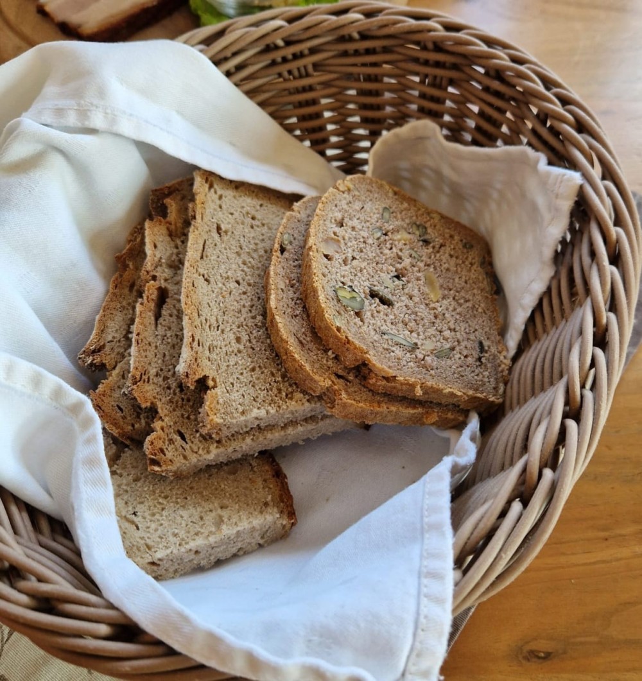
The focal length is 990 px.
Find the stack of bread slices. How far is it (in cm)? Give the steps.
Location: (277, 350)
Edge pixels: (110, 459), (467, 228)
Span in the image = √((467 - 110)² + (459 - 228)²) = 425 px
Real span ≈ 18.0 cm
Depth = focal length × real span / span in the image = 990 × 18.0 / 425 = 41.9 cm
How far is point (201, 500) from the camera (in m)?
0.407
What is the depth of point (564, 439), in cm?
35.3
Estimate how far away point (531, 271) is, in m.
0.427
